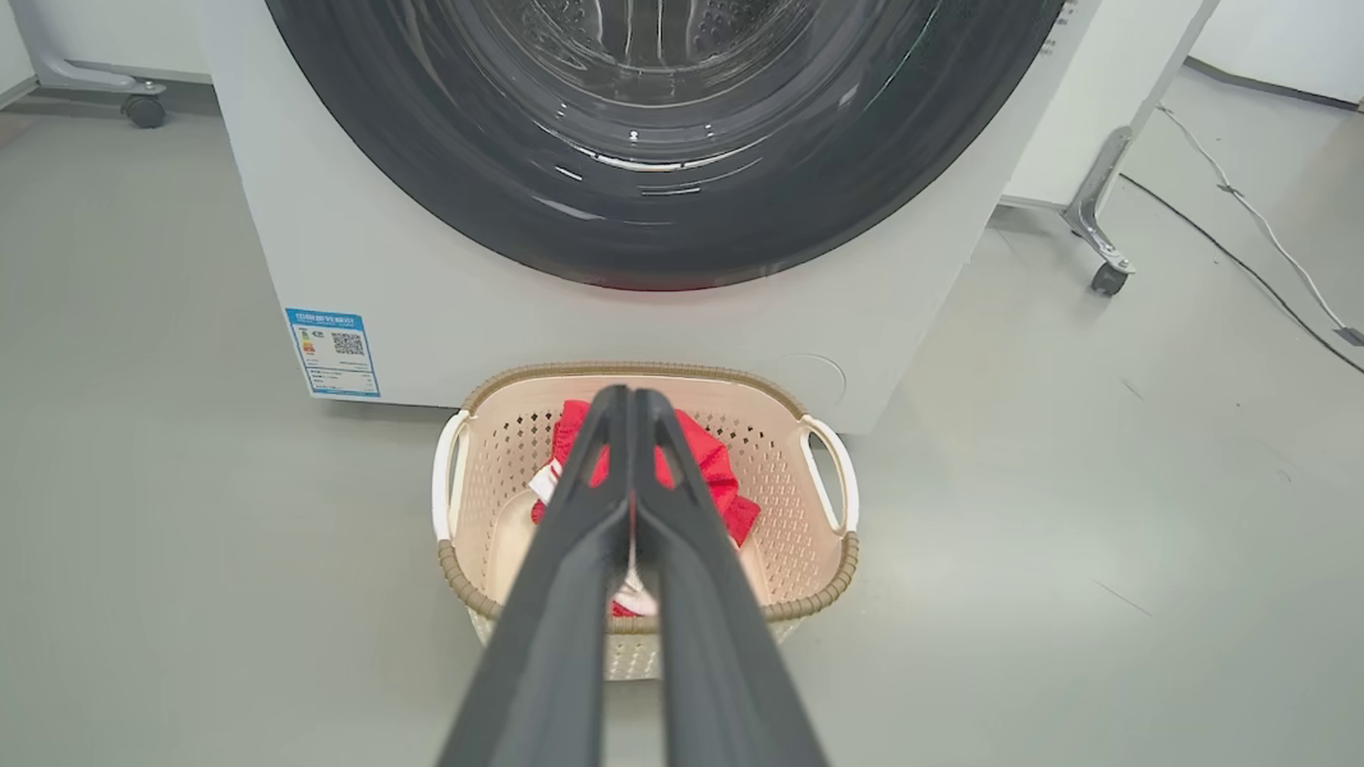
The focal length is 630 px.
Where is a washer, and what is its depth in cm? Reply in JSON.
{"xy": [634, 88], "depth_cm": 45.6}
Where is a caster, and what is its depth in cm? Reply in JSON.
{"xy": [146, 114], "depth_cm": 98.2}
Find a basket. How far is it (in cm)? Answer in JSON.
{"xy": [799, 555], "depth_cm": 47.0}
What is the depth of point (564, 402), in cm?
51.5
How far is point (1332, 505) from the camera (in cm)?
71.0
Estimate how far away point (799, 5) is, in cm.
41.5
